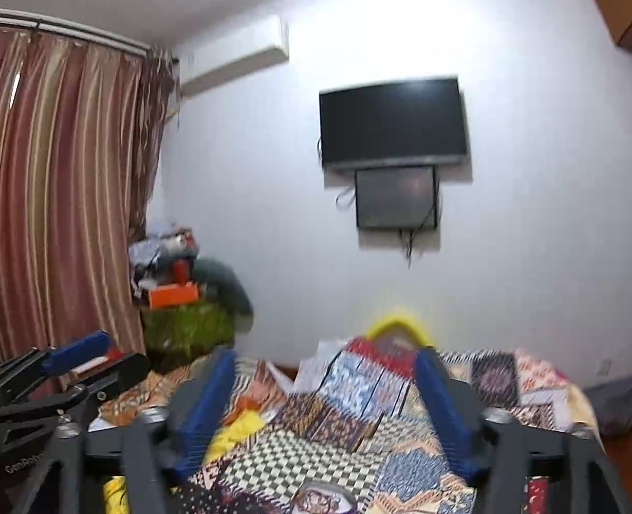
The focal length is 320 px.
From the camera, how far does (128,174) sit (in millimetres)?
1878

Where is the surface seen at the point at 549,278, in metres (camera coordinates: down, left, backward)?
(0.091, -1.132, -1.239)

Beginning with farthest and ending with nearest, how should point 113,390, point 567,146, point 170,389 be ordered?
point 567,146
point 170,389
point 113,390

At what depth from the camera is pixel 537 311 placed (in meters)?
1.27

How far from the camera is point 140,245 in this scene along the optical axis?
1.90m

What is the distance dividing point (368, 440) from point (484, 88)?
1585 mm

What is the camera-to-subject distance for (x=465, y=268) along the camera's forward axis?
1.42 m

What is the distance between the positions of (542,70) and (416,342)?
1603mm

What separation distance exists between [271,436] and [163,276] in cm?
133.9

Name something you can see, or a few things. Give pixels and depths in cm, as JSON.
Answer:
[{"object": "yellow cloth", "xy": [240, 426], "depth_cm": 69.5}, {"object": "purple-rimmed heart-shaped tray", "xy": [323, 507], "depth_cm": 36.4}]

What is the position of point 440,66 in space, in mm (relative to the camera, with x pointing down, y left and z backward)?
(-994, -631, -1335)

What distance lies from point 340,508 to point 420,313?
128.6 centimetres

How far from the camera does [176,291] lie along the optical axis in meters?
1.58

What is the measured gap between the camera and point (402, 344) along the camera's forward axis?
61.17 inches

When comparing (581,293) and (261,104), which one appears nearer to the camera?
(581,293)

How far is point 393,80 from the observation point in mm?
1390

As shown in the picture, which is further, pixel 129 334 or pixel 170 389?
pixel 129 334

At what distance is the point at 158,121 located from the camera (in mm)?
2031
